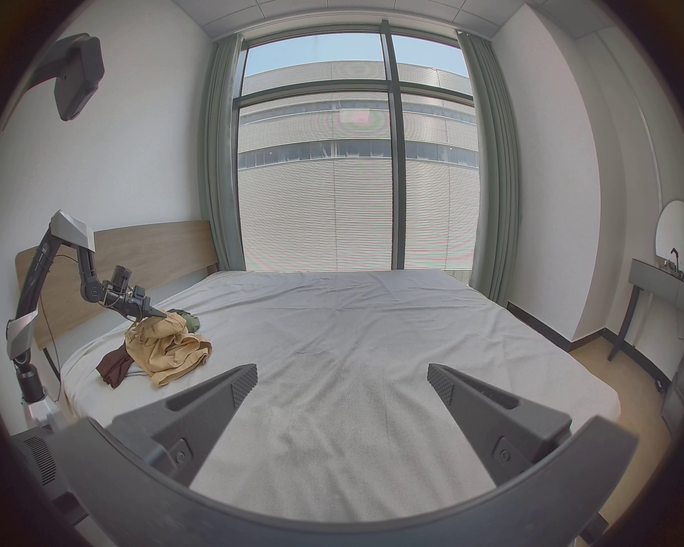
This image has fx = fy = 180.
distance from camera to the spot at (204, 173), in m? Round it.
1.26
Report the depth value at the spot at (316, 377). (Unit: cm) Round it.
44
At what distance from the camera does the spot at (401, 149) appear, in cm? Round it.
124
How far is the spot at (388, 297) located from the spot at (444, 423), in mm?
683
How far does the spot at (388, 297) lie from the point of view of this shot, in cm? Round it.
93
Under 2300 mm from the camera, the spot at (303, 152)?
yes
